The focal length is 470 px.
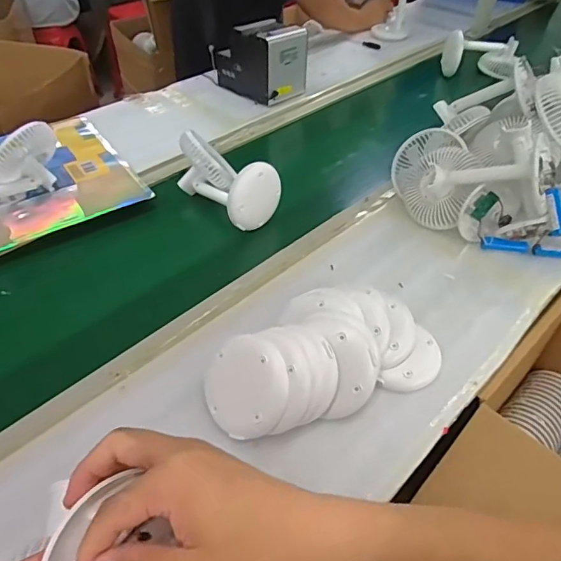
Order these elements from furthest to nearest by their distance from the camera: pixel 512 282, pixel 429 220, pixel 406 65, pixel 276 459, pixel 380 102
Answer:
1. pixel 380 102
2. pixel 406 65
3. pixel 429 220
4. pixel 512 282
5. pixel 276 459

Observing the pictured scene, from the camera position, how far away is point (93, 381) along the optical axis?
22.62 inches

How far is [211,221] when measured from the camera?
869mm

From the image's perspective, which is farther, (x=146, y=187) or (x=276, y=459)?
(x=146, y=187)

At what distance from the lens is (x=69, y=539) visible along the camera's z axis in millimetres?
262

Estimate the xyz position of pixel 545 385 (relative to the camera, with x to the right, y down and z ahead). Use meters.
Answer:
(0.508, 0.201, 0.900)

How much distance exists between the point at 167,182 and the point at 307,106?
1.414 ft

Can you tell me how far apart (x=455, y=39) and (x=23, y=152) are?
107.3cm

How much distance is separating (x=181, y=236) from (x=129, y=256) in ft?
0.326

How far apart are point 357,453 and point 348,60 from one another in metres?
1.163

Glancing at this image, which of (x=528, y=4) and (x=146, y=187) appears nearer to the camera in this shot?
(x=146, y=187)

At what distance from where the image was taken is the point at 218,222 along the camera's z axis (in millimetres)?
869

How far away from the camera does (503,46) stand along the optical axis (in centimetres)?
123.1

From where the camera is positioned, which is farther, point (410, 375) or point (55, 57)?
point (55, 57)

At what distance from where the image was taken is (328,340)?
52.2 centimetres

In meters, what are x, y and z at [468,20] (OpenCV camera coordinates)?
(0.620, -0.859, 1.551)

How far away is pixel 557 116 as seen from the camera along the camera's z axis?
0.728 m

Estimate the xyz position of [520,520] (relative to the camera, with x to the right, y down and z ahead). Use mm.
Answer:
(263, 263, 515)

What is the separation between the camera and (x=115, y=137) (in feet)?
3.234

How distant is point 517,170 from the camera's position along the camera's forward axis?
0.694 m

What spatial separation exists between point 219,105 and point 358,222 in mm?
517

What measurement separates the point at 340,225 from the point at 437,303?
211 millimetres

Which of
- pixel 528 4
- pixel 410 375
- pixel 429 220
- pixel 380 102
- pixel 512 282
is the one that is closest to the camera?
pixel 410 375
